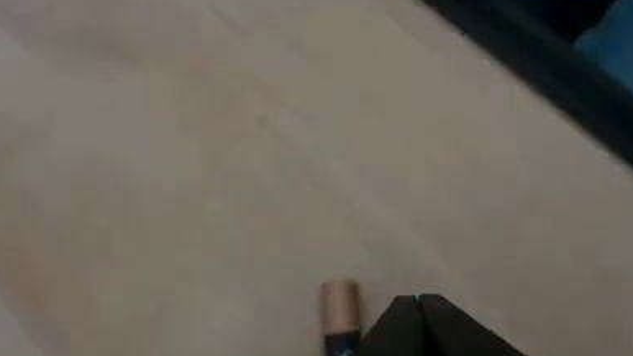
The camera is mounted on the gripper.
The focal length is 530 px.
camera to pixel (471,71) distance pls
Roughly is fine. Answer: 16 centimetres.
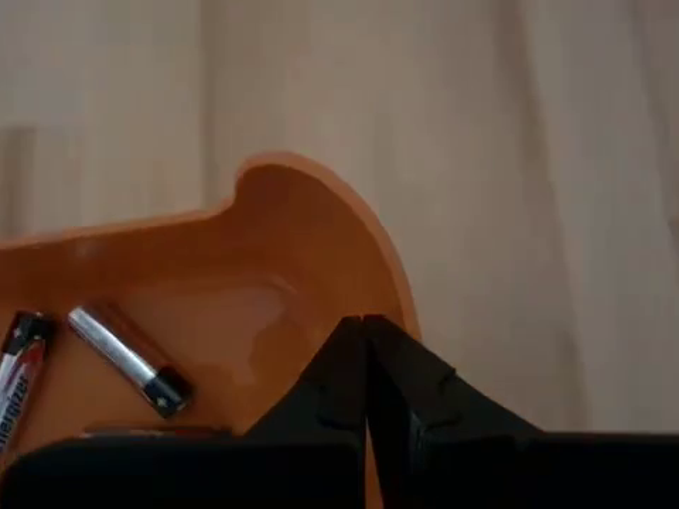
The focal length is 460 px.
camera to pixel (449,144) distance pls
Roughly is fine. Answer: 19 centimetres.
